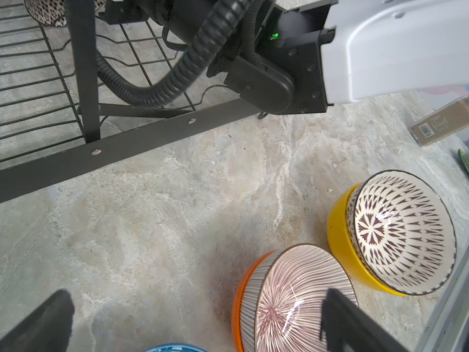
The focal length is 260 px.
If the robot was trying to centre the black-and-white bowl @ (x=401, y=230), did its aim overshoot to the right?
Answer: no
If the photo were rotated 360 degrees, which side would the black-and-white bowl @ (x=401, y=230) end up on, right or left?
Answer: right
